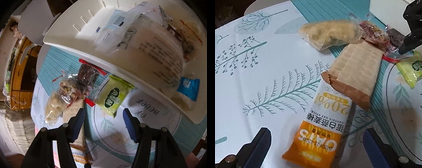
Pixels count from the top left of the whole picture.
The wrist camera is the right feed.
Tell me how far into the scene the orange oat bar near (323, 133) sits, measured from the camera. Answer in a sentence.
I'd say 137 millimeters.
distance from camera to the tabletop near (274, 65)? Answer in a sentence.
That's 209 millimeters.
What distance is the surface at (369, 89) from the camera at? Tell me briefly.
Estimated at 155 millimeters.
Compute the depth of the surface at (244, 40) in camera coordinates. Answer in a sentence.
The surface at (244, 40) sits about 243 millimeters away.
